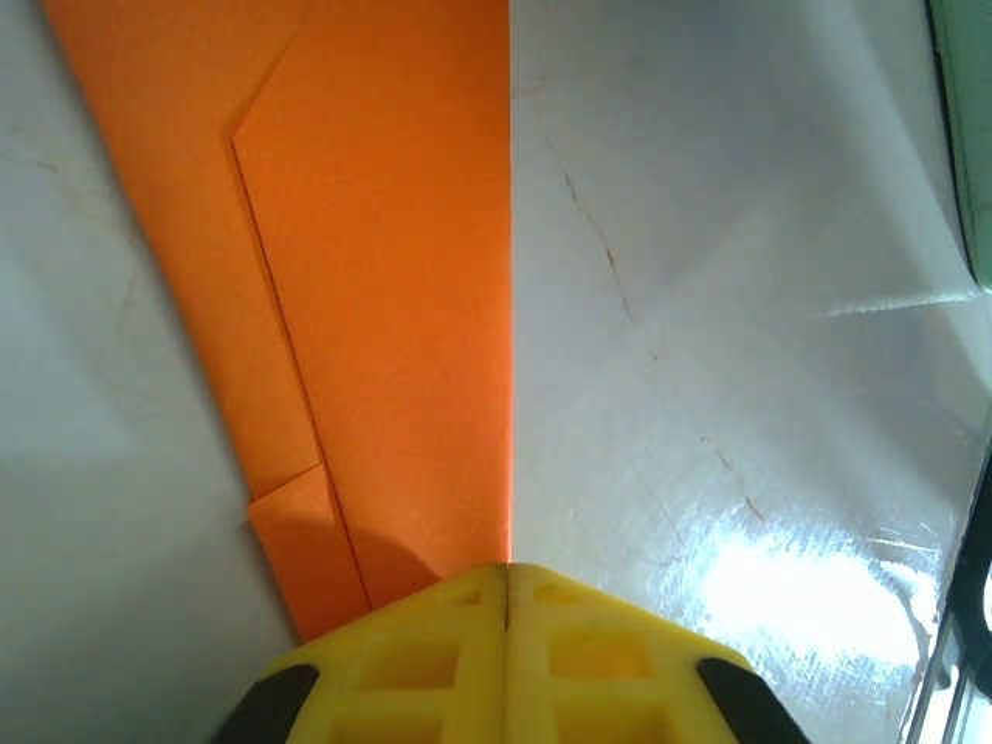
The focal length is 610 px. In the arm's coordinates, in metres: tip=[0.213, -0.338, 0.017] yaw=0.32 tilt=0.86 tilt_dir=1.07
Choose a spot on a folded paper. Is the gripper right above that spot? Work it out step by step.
Folded paper: at (389, 310)
Spot straight below the gripper: (485, 591)
Error right in the image ~ -0.022 m
Error up in the image ~ 0.043 m
Image right, in the arm's axes = (cos(yaw), sin(yaw)) = (cos(0.32), sin(0.32)) = (0.949, 0.315)
Image up, in the arm's axes = (-sin(yaw), cos(yaw)) = (-0.315, 0.949)
Move = error right * image right + error up * image up = -0.022 * (0.949, 0.315) + 0.043 * (-0.315, 0.949) = (-0.034, 0.034) m
New position = tip + move = (0.213, -0.338) + (-0.034, 0.034) = (0.179, -0.304) m
Length of the move = sqrt((-0.034)**2 + 0.034**2) = 0.048 m
Lined up (within 0.02 m)? 0.048 >= 0.02, so no
